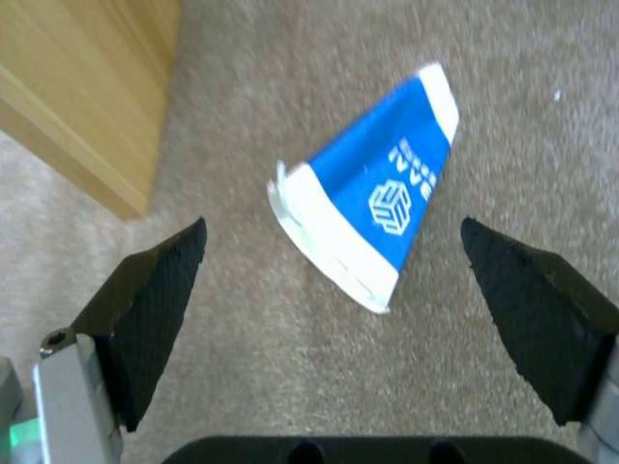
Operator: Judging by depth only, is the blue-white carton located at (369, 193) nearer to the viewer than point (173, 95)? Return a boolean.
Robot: True
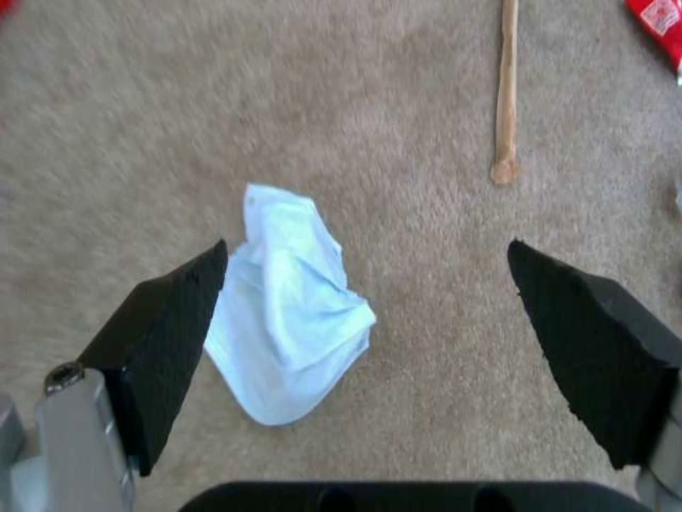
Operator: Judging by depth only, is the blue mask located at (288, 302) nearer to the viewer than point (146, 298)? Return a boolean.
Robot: False
